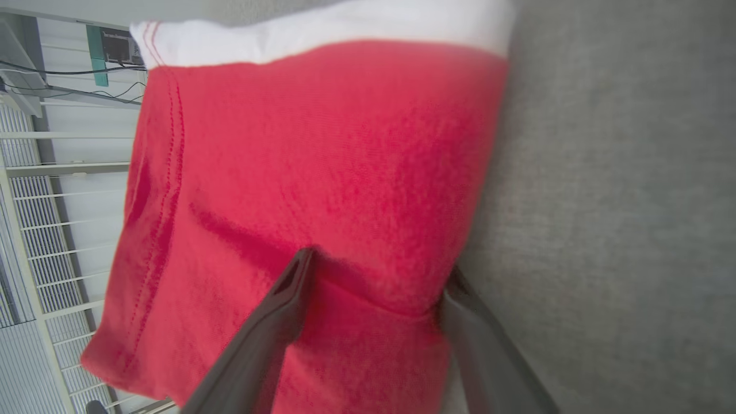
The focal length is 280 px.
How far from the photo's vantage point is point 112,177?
1.749 m

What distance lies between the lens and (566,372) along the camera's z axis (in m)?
0.070

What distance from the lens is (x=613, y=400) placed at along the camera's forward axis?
6.3cm

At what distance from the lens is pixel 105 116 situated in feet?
5.323

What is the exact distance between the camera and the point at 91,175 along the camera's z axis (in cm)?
166.5

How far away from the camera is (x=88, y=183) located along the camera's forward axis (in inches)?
65.09

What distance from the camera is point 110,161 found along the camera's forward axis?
1.732m
